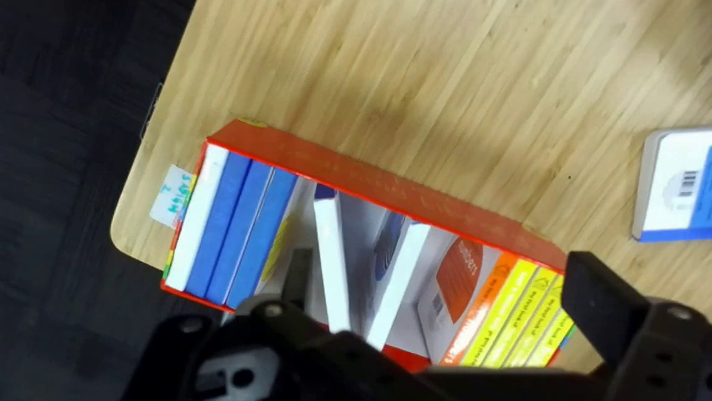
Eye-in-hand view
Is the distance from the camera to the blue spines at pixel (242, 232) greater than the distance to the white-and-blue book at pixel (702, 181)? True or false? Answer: false
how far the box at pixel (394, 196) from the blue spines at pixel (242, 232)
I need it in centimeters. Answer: roughly 9.8 centimeters
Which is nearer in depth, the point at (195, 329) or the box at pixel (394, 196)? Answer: the point at (195, 329)
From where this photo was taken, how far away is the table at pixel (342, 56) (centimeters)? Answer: roughly 33.6 centimeters
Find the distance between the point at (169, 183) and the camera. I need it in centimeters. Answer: roughly 36.5 centimeters
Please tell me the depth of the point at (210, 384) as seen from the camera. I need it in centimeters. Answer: roughly 10.5 centimeters
